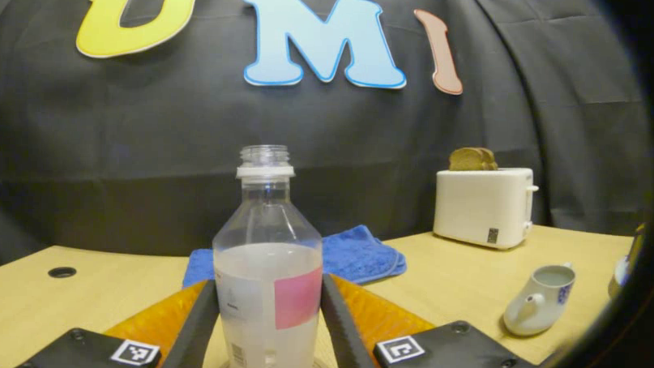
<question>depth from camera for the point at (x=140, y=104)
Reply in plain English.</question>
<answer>37.2 centimeters.</answer>
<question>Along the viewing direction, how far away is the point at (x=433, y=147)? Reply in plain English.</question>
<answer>Close to 61.5 centimeters.</answer>
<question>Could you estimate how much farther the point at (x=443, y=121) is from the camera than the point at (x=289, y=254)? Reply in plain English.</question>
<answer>By about 51.0 centimeters.</answer>
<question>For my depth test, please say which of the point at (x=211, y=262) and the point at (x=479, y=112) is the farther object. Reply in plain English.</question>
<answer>The point at (x=479, y=112), it's more distant.</answer>
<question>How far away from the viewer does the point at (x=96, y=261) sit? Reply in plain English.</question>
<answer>Depth: 35.2 centimeters.</answer>
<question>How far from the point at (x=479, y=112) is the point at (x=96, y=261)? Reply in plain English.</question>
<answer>My estimate is 112.1 centimeters.</answer>
